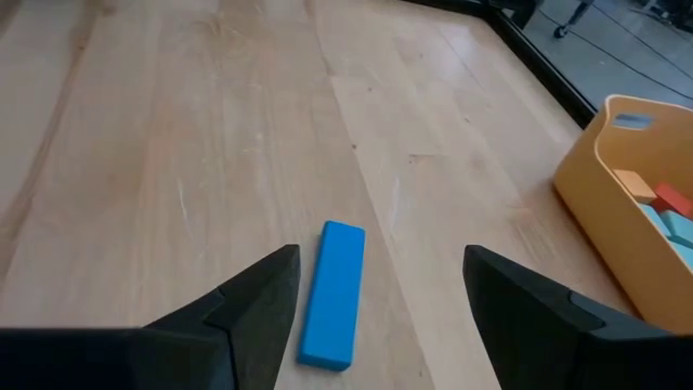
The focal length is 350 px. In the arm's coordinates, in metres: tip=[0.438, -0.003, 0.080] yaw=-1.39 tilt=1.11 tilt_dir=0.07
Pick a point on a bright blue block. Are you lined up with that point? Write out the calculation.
Bright blue block: pixel (326, 348)
Going straight down, the gripper lands at: (334, 342)
Error right in the picture ≈ -0.003 m
Error up in the picture ≈ -0.002 m
Picture right, in the arm's axes = (cos(yaw), sin(yaw)) = (cos(-1.39), sin(-1.39)) = (0.180, -0.984)
Picture up, in the arm's axes = (-sin(yaw), cos(yaw)) = (0.984, 0.180)
Move = error right * picture right + error up * picture up = -0.003 * (0.180, -0.984) + (-0.002) * (0.984, 0.180) = (-0.003, 0.003) m
Target = tip + move = (0.438, -0.003) + (-0.003, 0.003) = (0.435, 0.000) m
Distance to move = sqrt((-0.003)^2 + 0.003^2) = 0.004 m
Lined up (within 0.02 m)? 0.004 < 0.02, so yes
